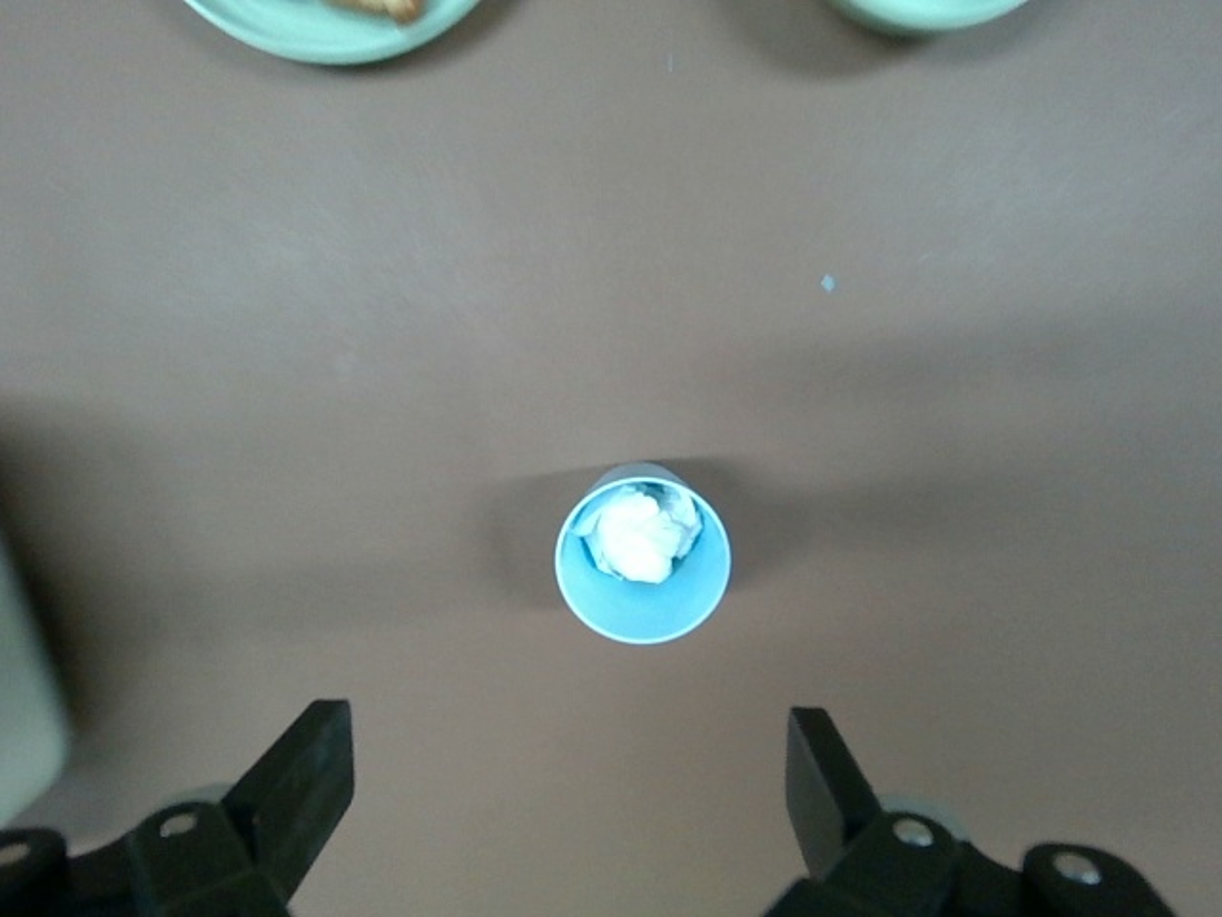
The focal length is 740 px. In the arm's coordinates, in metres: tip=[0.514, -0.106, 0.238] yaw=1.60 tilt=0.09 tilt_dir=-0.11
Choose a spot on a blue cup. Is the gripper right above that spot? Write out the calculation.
Blue cup: at (631, 612)
Where the gripper would land: (601, 520)
Gap right in the image ≈ 0.015 m
Gap up in the image ≈ -0.043 m
Image right, in the arm's axes = (cos(yaw), sin(yaw)) = (cos(1.60), sin(1.60)) = (-0.029, 1.000)
Image up, in the arm's axes = (-sin(yaw), cos(yaw)) = (-1.000, -0.029)
Move = gap right × image right + gap up × image up = 0.015 × (-0.029, 1.000) + (-0.043) × (-1.000, -0.029) = (0.043, 0.016) m
Goal = tip + move = (0.514, -0.106) + (0.043, 0.016) = (0.557, -0.090) m
Length of the move = √(0.043² + 0.016²) = 0.046 m
Lined up (within 0.02 m)? 0.046 ≥ 0.02, so no
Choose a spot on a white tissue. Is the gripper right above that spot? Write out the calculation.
White tissue: at (642, 526)
Where the gripper would land: (601, 520)
Gap right in the image ≈ 0.021 m
Gap up in the image ≈ -0.004 m
Image right, in the arm's axes = (cos(yaw), sin(yaw)) = (cos(1.60), sin(1.60)) = (-0.029, 1.000)
Image up, in the arm's axes = (-sin(yaw), cos(yaw)) = (-1.000, -0.029)
Move = gap right × image right + gap up × image up = 0.021 × (-0.029, 1.000) + (-0.004) × (-1.000, -0.029) = (0.003, 0.021) m
Goal = tip + move = (0.514, -0.106) + (0.003, 0.021) = (0.517, -0.085) m
Length of the move = √(0.003² + 0.021²) = 0.021 m
Lined up (within 0.02 m)? 0.021 ≥ 0.02, so no
